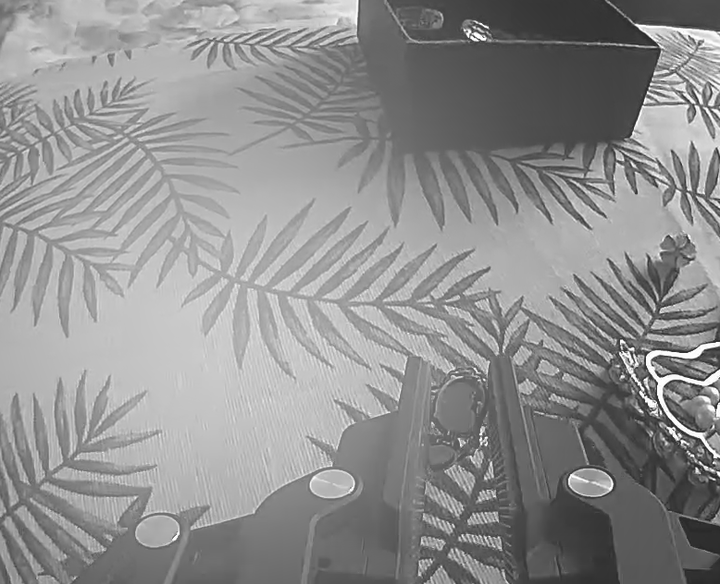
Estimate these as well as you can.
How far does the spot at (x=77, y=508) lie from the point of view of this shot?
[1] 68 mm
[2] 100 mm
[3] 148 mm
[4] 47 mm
3
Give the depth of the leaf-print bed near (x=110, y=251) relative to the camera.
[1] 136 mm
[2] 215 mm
2
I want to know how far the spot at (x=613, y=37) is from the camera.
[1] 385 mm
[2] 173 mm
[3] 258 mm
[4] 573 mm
3
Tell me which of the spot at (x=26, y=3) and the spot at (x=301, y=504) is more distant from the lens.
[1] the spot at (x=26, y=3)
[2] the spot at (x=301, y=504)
1
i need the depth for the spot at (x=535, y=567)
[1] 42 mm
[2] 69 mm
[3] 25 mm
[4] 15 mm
2
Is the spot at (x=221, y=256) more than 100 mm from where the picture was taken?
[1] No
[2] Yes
2
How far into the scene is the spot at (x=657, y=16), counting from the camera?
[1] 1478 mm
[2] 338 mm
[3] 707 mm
1
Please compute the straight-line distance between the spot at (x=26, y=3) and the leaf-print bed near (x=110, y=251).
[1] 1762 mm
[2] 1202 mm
2
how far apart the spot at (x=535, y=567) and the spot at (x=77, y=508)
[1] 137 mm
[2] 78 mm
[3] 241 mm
1
